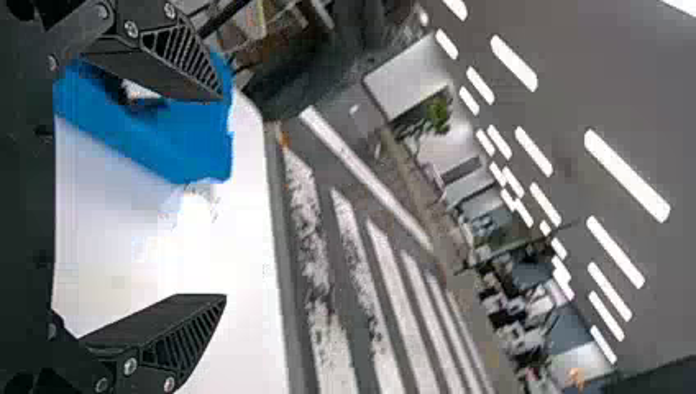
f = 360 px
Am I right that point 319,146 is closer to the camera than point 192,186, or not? no
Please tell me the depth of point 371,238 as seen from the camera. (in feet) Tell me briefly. Depth: 12.8 ft.
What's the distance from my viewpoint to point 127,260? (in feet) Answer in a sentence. Point 127,260 sits about 1.3 ft away.
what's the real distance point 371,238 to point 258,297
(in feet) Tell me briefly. About 11.1 ft, straight-line.
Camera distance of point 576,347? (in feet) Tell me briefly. Somewhere near 22.2 ft.
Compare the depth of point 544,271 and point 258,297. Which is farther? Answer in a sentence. Point 544,271 is further.
